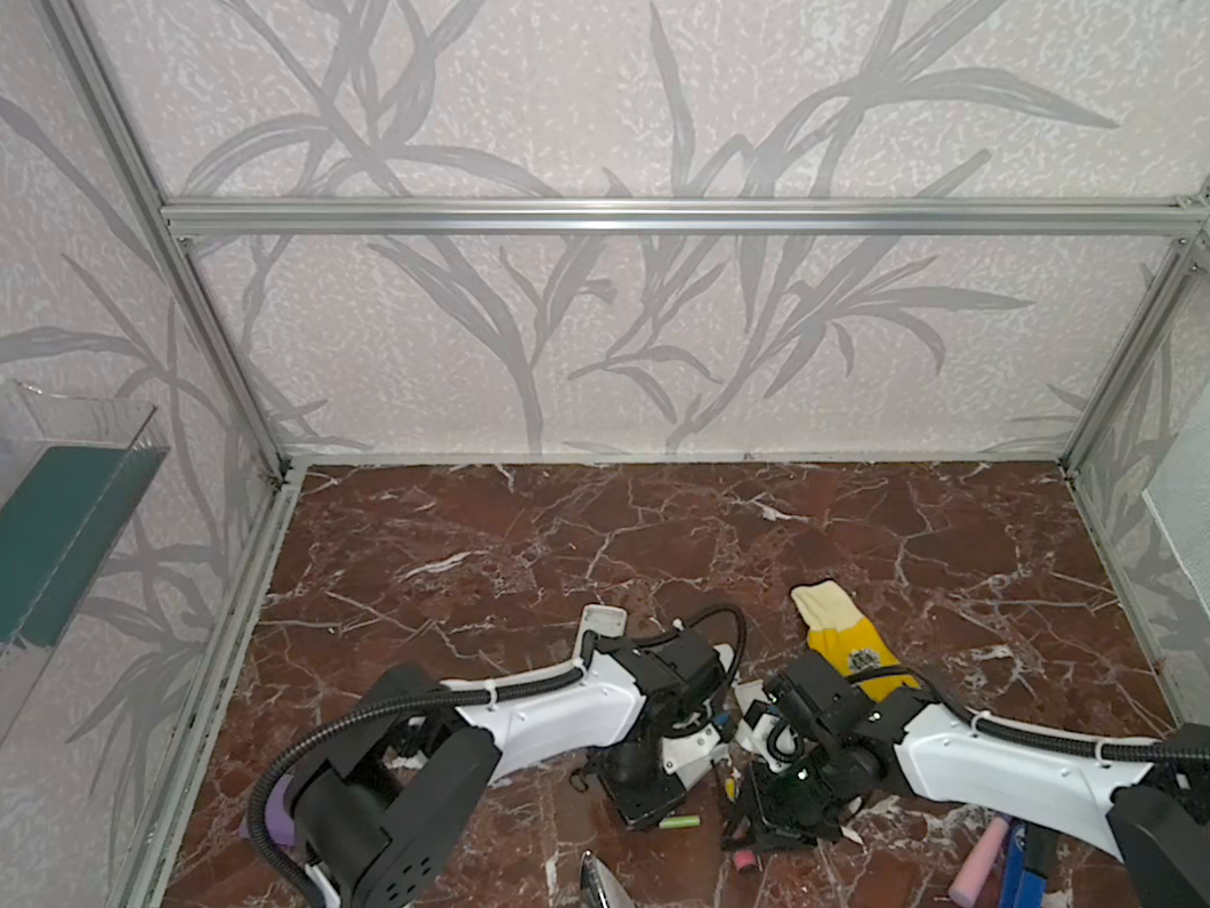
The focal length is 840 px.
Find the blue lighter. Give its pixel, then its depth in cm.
(1019, 900), 80.8 cm
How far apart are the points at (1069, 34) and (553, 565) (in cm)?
82.6
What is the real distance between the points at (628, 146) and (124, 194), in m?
0.56
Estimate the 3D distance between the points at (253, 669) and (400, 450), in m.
0.41
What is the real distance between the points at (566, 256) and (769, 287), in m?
0.26
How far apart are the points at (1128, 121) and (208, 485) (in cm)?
119.3
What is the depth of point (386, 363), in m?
1.16
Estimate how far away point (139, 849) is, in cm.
93.3
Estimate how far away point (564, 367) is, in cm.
117.5
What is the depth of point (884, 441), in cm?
128.1
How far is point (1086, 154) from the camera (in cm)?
94.9
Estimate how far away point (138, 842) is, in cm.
94.2
